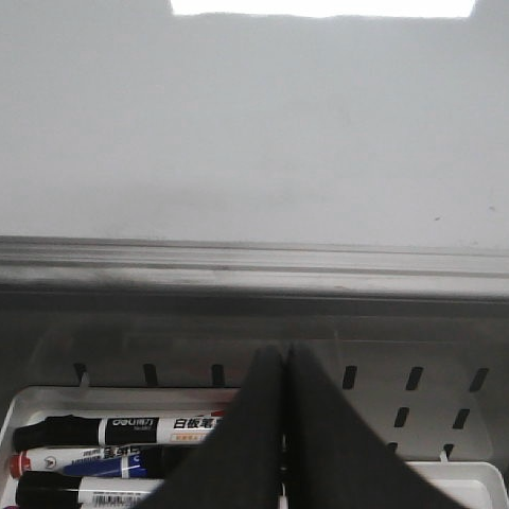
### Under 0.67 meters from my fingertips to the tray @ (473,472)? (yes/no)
Yes

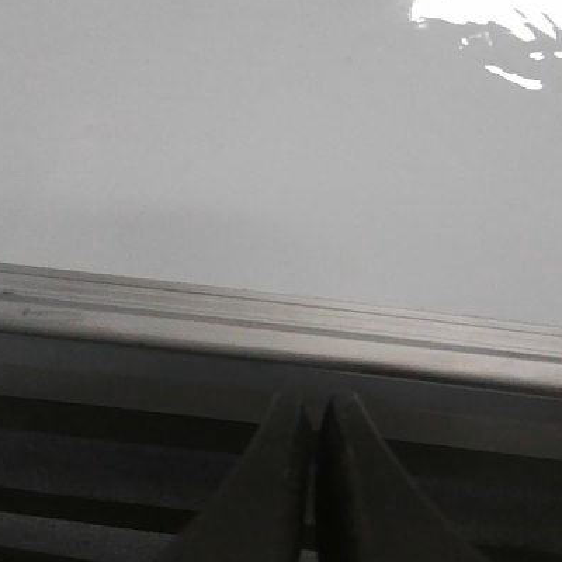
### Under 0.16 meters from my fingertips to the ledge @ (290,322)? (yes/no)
Yes

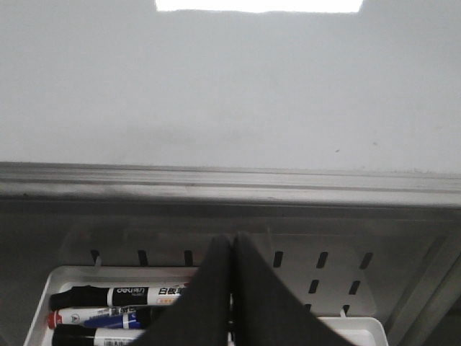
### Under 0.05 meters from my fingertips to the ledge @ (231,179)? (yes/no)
No

